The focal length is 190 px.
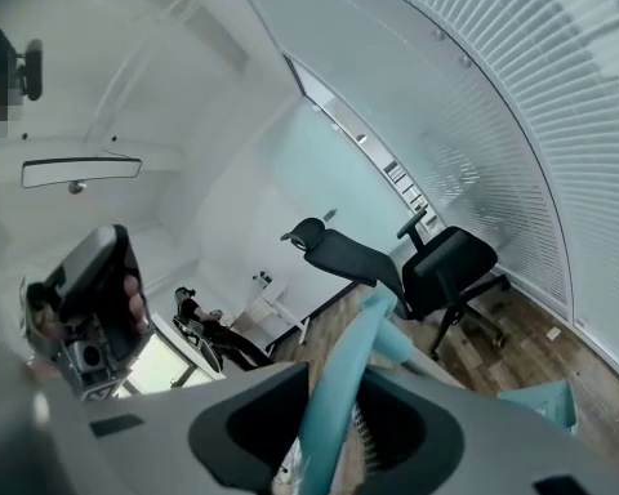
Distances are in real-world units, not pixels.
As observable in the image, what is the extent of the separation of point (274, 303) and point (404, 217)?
205.4 cm

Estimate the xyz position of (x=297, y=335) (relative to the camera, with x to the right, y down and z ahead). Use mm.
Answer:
(-218, 1400, 2916)

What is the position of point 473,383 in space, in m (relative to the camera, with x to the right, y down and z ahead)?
(0.779, 0.644, 0.600)

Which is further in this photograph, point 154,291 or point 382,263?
point 154,291

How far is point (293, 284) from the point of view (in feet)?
9.577

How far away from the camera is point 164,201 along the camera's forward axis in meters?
3.162

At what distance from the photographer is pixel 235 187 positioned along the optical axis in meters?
2.797

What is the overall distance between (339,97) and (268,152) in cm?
142.5

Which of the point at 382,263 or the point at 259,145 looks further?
the point at 259,145

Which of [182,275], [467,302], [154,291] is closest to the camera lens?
[467,302]

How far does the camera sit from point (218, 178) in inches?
111.48

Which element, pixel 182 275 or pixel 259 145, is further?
pixel 182 275

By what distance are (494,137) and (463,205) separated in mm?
622

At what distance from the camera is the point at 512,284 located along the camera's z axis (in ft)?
2.601

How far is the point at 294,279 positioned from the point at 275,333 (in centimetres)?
111.1

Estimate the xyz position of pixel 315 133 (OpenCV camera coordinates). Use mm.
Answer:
(49, -1493, 2400)

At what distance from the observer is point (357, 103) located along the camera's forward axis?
1218mm

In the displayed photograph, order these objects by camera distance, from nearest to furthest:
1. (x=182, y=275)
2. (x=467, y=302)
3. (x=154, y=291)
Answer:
(x=467, y=302)
(x=154, y=291)
(x=182, y=275)

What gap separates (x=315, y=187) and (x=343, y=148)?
619 millimetres

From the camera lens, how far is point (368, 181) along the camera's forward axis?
93.95 inches

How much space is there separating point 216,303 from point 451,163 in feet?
11.848

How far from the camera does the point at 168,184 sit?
10.081 ft

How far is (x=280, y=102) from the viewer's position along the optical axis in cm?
240.4
